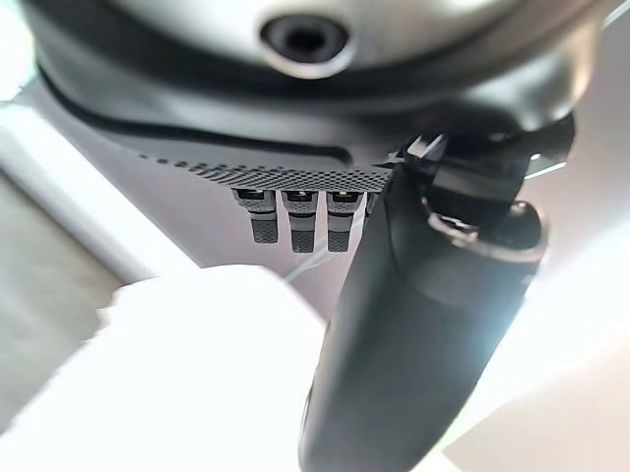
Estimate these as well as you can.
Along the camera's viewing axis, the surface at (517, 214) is 6 centimetres out.
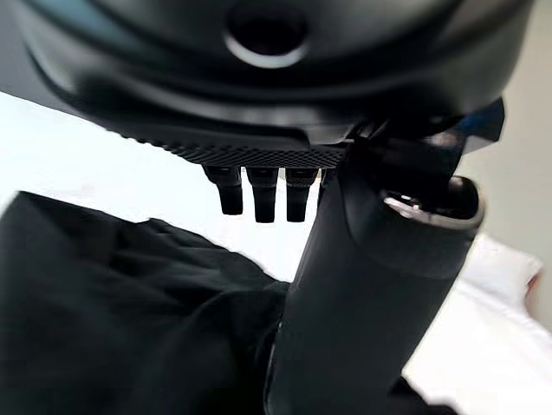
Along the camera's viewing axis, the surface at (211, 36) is 4 centimetres out.
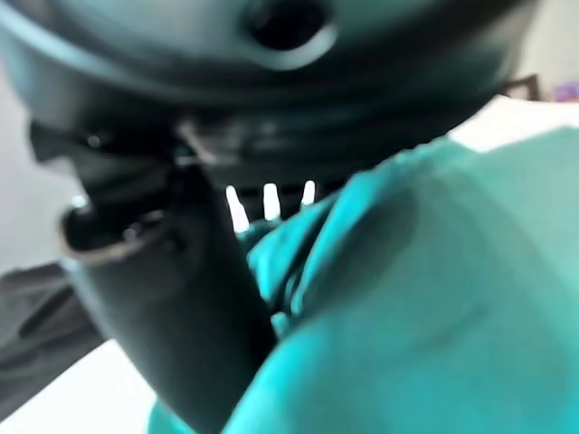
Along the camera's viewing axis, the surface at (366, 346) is 8 centimetres out.
